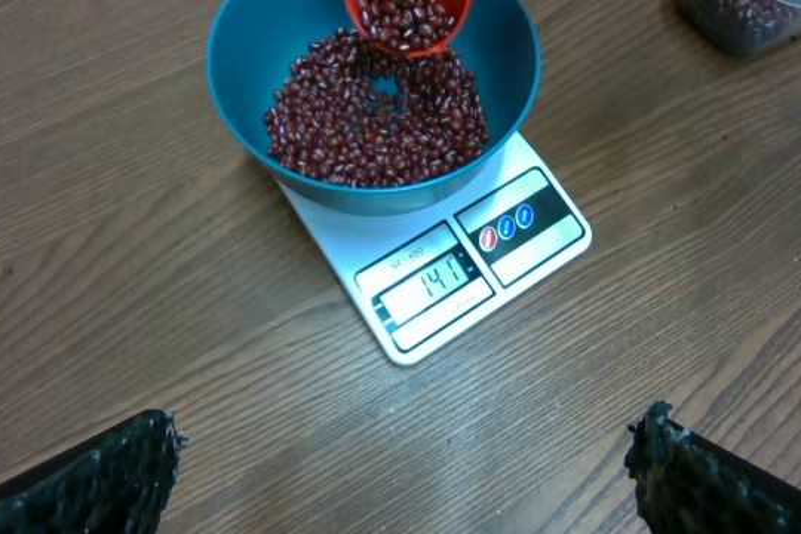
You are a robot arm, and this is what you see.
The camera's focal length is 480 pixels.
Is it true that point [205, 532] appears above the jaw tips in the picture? No.
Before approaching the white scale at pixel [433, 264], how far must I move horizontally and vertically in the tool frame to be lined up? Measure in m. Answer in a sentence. The sideways and vertical offset from the gripper's axis to the white scale at pixel [433, 264] is 0.014 m to the right and 0.054 m down.
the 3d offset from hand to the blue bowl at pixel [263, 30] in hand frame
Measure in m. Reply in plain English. 0.084 m to the left, 0.074 m up and 0.231 m forward, relative to the hand.
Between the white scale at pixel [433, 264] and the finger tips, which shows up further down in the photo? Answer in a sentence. The finger tips are further down in the photo.
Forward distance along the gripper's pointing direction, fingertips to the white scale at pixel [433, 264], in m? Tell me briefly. 0.192 m or so.
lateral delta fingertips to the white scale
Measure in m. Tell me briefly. Roughly 0.014 m to the right for the white scale.
